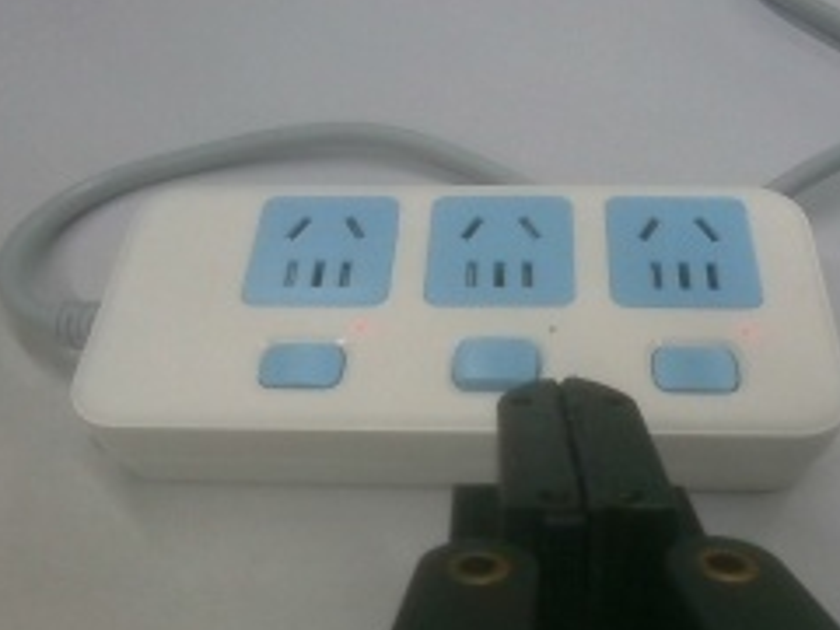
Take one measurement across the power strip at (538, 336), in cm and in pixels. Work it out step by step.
Actual span ≈ 16.5 cm
Endpoints: (93, 330), (835, 340)
Apparent span = √((835 - 93)² + (340 - 330)²) = 742 px
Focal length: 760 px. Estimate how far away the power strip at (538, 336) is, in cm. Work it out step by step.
Distance = focal length × actual span / apparent span = 760 × 16.5 / 742 = 16.9 cm
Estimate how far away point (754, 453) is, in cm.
16.2
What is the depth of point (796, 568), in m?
0.168
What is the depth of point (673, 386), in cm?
15.9
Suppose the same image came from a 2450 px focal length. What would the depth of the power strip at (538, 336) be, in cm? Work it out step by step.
Distance = focal length × actual span / apparent span = 2450 × 16.5 / 742 = 54.5 cm
